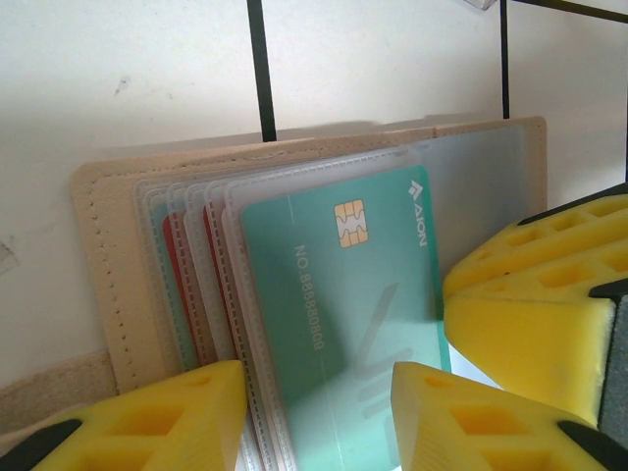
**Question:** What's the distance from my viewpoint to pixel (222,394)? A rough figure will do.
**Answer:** around 8 centimeters

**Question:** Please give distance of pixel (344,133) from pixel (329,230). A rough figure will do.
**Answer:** around 3 centimeters

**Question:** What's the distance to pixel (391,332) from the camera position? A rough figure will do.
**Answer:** around 11 centimeters

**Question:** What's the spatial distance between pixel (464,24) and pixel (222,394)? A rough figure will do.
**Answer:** around 14 centimeters

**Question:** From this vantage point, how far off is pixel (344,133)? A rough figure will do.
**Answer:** around 11 centimeters

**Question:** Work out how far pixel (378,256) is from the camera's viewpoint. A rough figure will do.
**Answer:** around 10 centimeters

